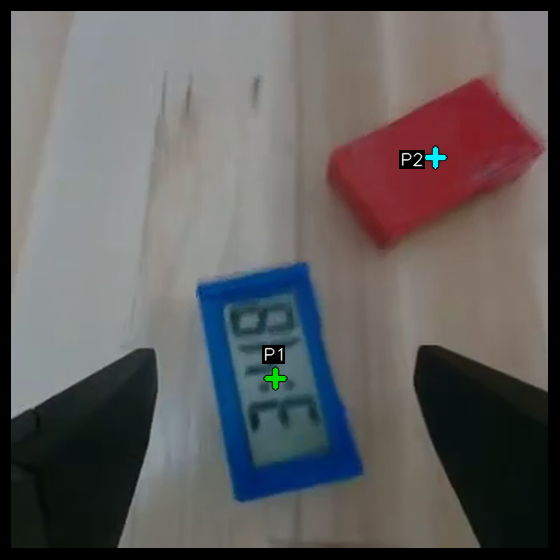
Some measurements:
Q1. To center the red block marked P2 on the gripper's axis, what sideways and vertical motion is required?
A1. Just 2.0 inches right and 1.6 inches up.

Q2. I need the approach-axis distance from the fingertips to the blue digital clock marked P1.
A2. 1.0 inches from the fingertips.

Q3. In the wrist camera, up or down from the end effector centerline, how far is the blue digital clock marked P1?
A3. 0.7 inches down in the wrist view.

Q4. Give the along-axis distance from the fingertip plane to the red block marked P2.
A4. 2.5 inches more.

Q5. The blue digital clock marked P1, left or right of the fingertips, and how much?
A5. It comes to 0.1 inches left.

